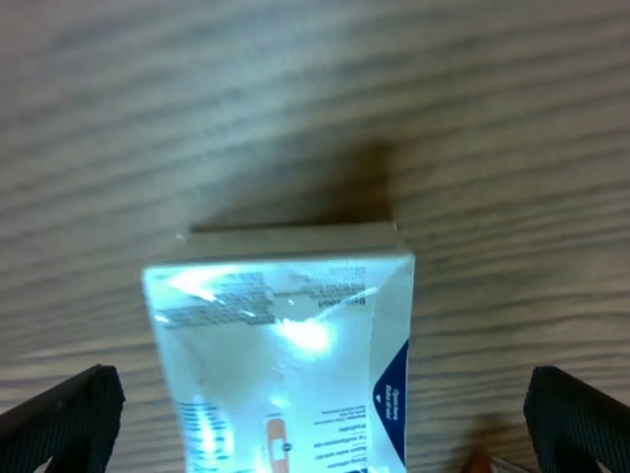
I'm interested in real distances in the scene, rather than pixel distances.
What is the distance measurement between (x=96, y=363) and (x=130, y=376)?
0.015 m

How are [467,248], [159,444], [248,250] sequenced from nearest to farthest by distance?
[248,250] → [467,248] → [159,444]

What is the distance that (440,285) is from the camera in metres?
0.171

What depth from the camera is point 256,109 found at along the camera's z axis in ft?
0.500

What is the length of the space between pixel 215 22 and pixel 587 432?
0.152 m

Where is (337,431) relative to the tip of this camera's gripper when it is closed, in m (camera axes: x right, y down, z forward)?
(0.007, 0.032, 0.050)

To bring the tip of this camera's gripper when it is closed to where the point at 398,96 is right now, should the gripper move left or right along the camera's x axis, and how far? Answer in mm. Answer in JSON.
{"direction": "right", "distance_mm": 29}

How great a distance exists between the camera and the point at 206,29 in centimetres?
14.5

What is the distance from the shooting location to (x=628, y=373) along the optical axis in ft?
0.595

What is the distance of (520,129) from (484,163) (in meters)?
0.017

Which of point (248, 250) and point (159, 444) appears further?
point (159, 444)

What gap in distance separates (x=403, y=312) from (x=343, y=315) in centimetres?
1.9

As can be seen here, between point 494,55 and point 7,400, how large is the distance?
0.243 metres

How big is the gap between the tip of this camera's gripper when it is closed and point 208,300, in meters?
0.050

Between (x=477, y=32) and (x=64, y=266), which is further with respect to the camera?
(x=64, y=266)

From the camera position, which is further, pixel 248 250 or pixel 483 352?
pixel 483 352

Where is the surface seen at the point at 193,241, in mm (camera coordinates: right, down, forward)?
(-47, 2, 164)

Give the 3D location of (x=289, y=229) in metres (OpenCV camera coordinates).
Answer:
(-0.010, -0.003, 0.164)

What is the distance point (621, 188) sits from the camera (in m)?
0.159

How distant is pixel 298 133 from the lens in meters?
0.154

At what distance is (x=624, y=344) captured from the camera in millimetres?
177

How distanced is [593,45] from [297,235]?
12.3cm

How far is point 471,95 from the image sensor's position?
15.0 centimetres

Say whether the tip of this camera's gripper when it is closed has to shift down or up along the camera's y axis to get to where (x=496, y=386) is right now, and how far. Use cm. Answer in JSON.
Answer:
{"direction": "down", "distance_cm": 3.1}

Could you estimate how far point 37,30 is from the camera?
14.5 centimetres

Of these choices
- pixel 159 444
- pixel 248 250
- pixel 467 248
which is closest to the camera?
pixel 248 250

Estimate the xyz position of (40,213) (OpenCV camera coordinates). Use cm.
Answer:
(-10.6, -0.9, 16.4)
